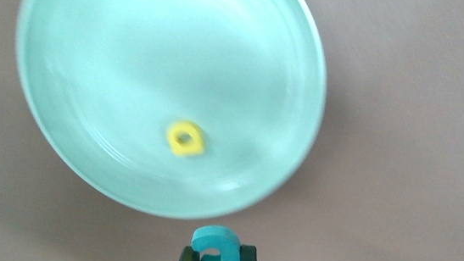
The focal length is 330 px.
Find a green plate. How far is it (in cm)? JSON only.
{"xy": [295, 43], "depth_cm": 20.9}
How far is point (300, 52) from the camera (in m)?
0.209
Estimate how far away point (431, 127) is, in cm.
23.4
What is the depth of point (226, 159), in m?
0.251
